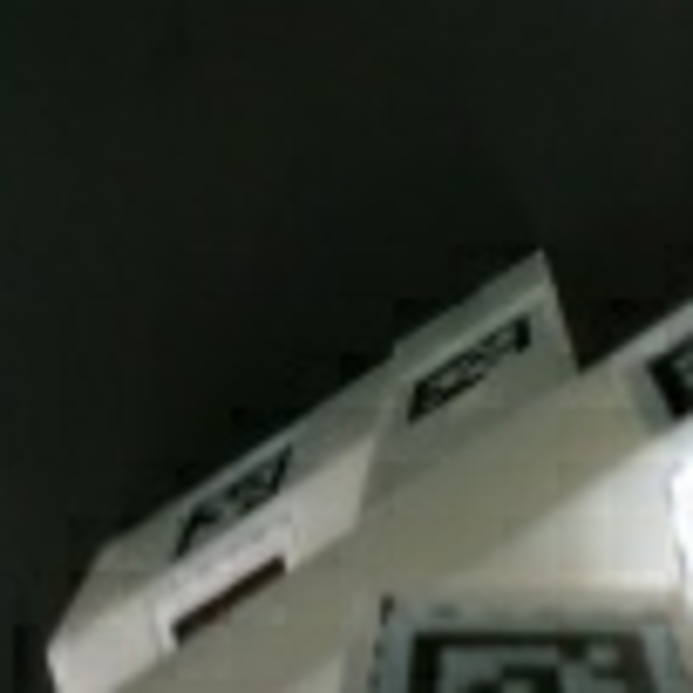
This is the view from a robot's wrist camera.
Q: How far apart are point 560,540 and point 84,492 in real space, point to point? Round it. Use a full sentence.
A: distance from point 560,540 to point 84,492 is roughly 13 centimetres
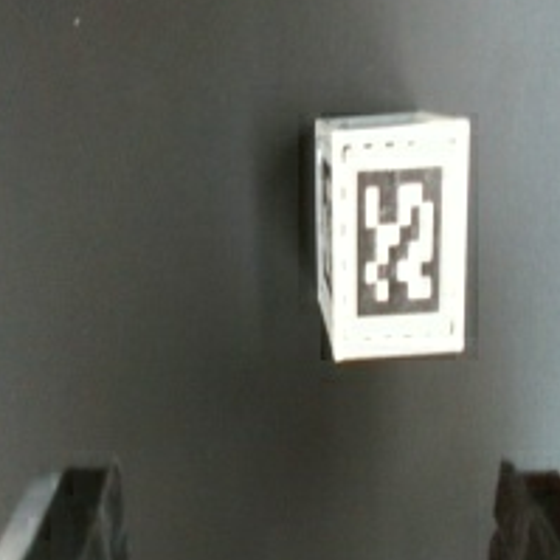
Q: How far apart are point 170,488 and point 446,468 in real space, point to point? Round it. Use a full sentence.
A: distance from point 170,488 to point 446,468 is roughly 9 centimetres
